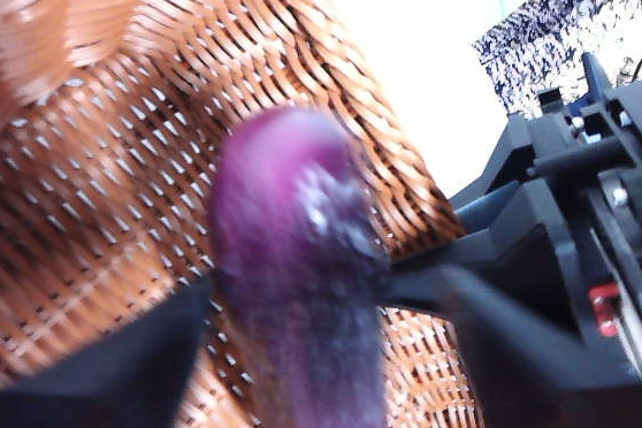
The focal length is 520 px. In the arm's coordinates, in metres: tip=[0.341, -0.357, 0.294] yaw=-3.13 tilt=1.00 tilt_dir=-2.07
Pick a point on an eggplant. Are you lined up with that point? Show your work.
Eggplant: at (298, 329)
Spot straight below the gripper: (328, 284)
Offset right in the picture: about -0.007 m
Offset up in the picture: about -0.012 m
Picture right, in the arm's axes = (cos(yaw), sin(yaw)) = (cos(-3.13), sin(-3.13)) = (-1.000, -0.012)
Picture up, in the arm's axes = (-sin(yaw), cos(yaw)) = (0.012, -1.000)
Move = offset right * picture right + offset up * picture up = -0.007 * (-1.000, -0.012) + (-0.012) * (0.012, -1.000) = (0.007, 0.012) m
Target = tip + move = (0.341, -0.357) + (0.007, 0.012) = (0.348, -0.345) m
Distance to move = sqrt(0.007^2 + 0.012^2) = 0.014 m
Lined up (within 0.02 m)? 0.014 < 0.02, so yes
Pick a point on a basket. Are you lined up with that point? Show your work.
Basket: at (102, 180)
Spot straight below the gripper: (328, 284)
Offset right in the picture: about -0.035 m
Offset up in the picture: about 0.062 m
Picture right, in the arm's axes = (cos(yaw), sin(yaw)) = (cos(-3.13), sin(-3.13)) = (-1.000, -0.012)
Picture up, in the arm's axes = (-sin(yaw), cos(yaw)) = (0.012, -1.000)
Move = offset right * picture right + offset up * picture up = -0.035 * (-1.000, -0.012) + 0.062 * (0.012, -1.000) = (0.036, -0.062) m
Target = tip + move = (0.341, -0.357) + (0.036, -0.062) = (0.377, -0.419) m
Distance to move = sqrt(0.036^2 + (-0.062)^2) = 0.072 m
Lined up (within 0.02 m)? 0.072 >= 0.02, so no
